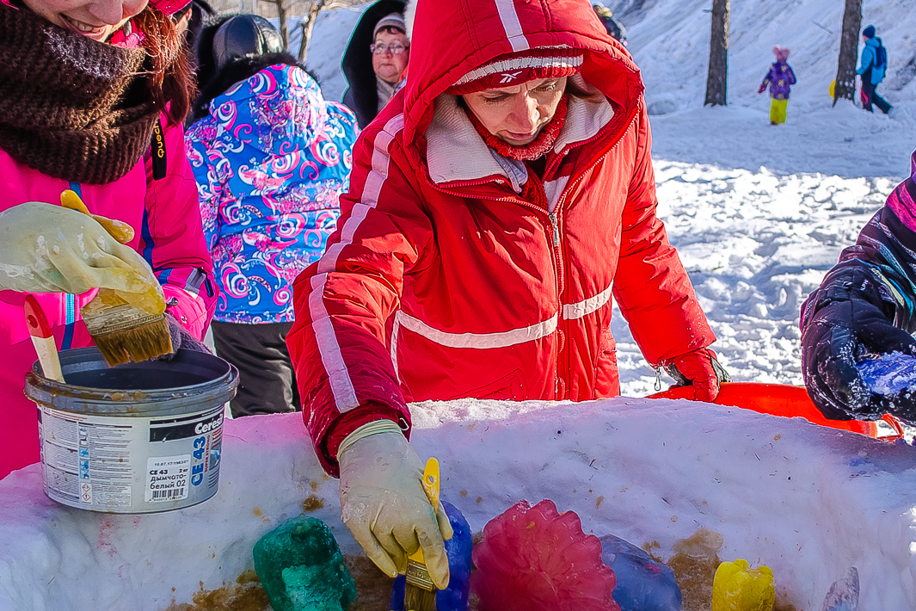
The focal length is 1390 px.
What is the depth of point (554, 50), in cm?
200.5
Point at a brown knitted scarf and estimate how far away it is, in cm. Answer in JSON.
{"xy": [22, 71], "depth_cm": 168.0}
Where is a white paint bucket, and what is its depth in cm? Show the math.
Pixel: (131, 431)
Endpoints: (38, 441), (222, 421)
Size in the image = sqrt((222 - 38)^2 + (441 - 421)^2) = 185 px
Actual size: about 18.9 cm
Depth = focal length * actual size / size in the image = 1390 * 18.9 / 185 = 142.0 cm
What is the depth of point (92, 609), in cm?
152.8
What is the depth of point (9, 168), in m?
1.728
